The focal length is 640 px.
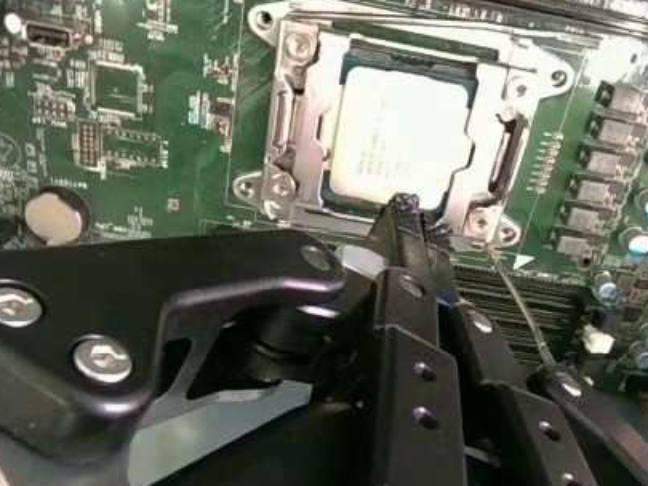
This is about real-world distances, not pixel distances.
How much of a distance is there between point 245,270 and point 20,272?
0.03 metres

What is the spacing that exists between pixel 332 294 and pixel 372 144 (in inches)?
4.22

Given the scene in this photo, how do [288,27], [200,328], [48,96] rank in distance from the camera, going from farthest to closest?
[48,96] → [288,27] → [200,328]

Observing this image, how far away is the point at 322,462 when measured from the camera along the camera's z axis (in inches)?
2.98

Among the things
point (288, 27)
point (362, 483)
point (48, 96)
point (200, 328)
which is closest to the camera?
point (362, 483)

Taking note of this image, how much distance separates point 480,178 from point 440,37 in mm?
46

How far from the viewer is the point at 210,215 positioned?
231 mm

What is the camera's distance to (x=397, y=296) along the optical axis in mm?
112

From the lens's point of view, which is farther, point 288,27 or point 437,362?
point 288,27

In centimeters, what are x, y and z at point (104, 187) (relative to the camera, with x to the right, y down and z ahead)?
(-7.7, -1.9, 22.9)

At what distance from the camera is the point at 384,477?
6.7 cm

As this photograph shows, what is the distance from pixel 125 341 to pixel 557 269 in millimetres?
190

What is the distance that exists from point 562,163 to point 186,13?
131 mm

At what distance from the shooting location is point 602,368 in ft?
0.82

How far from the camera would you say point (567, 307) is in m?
0.23

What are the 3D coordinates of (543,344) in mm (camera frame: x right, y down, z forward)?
(84, 39, 236)

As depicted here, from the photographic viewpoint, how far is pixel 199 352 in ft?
0.32

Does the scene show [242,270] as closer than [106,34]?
Yes

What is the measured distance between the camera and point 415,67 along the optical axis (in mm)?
200

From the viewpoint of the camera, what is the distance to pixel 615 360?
247mm

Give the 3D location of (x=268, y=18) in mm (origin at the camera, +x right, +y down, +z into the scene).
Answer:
(-17, -69, 202)

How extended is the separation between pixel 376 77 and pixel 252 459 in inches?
5.82
